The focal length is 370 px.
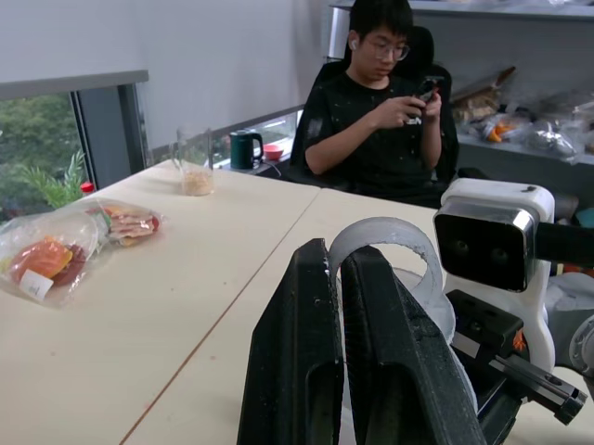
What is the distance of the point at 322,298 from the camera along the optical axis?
0.071 m

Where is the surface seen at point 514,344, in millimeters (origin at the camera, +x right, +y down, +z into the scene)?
(99, 55, 166)

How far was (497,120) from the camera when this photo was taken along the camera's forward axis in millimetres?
1409

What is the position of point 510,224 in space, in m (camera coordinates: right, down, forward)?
(0.085, 0.000, 0.147)

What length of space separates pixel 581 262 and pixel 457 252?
47 millimetres

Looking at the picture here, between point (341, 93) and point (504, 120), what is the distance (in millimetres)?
747

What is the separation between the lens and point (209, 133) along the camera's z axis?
2.131ft

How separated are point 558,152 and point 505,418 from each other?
4.884 ft

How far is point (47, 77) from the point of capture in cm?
73.5

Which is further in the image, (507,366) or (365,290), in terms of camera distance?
(507,366)

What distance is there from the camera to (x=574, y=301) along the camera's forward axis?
235 mm

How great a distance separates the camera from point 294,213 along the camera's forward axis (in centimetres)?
65.0

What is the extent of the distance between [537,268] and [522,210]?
3.2cm

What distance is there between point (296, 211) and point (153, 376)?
15.28 inches

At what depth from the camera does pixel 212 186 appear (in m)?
0.700

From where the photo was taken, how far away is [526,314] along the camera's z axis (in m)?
0.169

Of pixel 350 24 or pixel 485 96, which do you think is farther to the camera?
pixel 485 96

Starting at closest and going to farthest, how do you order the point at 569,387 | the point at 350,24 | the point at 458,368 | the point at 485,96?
the point at 458,368 → the point at 569,387 → the point at 350,24 → the point at 485,96

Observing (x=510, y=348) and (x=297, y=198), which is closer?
(x=510, y=348)

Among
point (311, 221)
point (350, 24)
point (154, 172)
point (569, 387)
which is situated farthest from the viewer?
point (350, 24)

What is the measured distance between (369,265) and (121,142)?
102.6 centimetres

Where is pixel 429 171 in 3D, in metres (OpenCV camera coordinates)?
(0.411, -0.168, 1.149)

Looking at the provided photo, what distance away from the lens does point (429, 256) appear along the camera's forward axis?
0.108 meters
